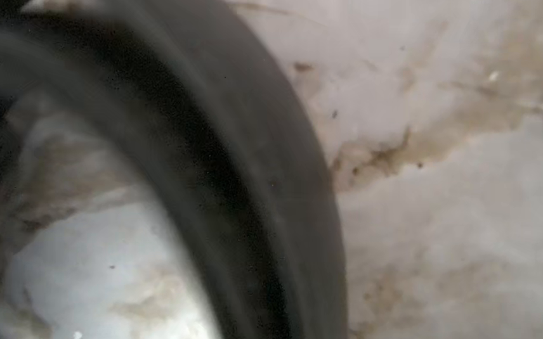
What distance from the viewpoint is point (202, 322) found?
0.350 ft

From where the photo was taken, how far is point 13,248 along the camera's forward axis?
123 millimetres

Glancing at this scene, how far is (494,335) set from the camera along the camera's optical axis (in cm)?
8.3

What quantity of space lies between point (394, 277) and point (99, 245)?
73mm

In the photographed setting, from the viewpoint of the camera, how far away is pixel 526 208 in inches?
2.97

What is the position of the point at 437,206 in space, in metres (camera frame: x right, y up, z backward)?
(0.032, -0.007, -0.081)

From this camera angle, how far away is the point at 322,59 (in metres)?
0.082

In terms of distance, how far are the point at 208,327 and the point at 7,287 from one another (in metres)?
0.063

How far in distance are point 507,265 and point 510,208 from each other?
1.1cm

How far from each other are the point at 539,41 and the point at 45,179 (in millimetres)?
114

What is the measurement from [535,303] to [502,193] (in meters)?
0.021

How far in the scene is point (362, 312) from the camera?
0.300 feet

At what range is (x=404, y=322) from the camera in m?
0.089

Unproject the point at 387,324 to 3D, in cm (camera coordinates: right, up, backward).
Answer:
(2.5, -3.1, -9.0)

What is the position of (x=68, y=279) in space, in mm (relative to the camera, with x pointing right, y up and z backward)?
(-54, -27, -119)

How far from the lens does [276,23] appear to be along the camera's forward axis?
83 millimetres

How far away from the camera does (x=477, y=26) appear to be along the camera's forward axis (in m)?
0.071
